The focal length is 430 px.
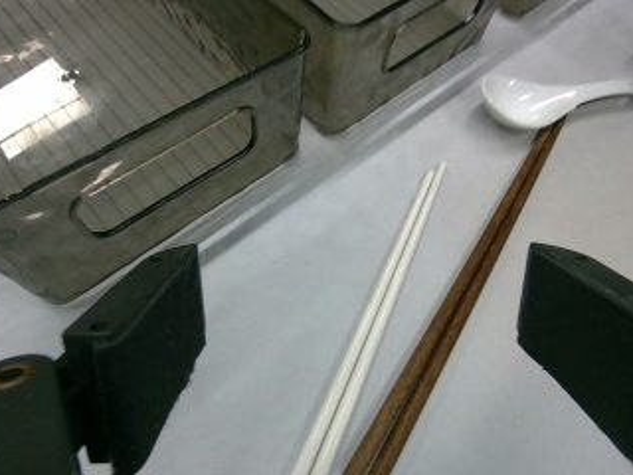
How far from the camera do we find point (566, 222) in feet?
0.785

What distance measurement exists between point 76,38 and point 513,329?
1.024ft

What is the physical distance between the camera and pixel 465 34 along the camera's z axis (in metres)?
0.271

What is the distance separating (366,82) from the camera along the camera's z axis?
0.759ft

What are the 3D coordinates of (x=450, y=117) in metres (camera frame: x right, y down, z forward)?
(0.085, -0.076, 0.269)

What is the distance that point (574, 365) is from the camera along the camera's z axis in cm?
7.9

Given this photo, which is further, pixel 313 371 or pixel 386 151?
pixel 386 151

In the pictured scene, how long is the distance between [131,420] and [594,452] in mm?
206

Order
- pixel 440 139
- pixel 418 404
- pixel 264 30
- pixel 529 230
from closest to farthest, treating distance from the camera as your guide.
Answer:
pixel 418 404 < pixel 264 30 < pixel 529 230 < pixel 440 139

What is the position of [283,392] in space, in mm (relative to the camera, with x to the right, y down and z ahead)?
(-14, 69, 192)

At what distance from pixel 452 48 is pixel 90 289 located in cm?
25.3

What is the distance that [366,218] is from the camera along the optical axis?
0.233 meters

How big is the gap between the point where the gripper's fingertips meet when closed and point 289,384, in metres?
0.102

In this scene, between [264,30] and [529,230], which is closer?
[264,30]

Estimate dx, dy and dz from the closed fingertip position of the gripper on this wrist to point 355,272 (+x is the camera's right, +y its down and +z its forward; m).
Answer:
(0.007, 0.010, 0.106)

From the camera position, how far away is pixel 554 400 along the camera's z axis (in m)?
0.196

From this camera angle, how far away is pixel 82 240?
0.175m

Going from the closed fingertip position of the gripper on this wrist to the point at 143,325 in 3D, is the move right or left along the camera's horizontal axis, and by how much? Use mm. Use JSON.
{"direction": "left", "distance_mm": 41}

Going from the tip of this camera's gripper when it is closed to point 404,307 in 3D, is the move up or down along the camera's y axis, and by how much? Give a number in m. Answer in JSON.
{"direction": "down", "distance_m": 0.027}

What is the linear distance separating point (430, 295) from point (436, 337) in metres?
0.022

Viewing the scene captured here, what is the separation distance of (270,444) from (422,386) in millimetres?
71

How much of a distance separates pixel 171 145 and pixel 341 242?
98mm

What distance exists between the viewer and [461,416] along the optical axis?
0.626 feet

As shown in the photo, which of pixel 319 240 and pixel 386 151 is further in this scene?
pixel 386 151

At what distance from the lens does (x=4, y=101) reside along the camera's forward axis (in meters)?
0.251

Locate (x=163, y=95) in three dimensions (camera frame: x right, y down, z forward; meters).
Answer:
(-0.092, -0.085, 0.259)

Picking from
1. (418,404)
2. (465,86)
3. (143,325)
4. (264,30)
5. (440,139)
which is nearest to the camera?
(143,325)
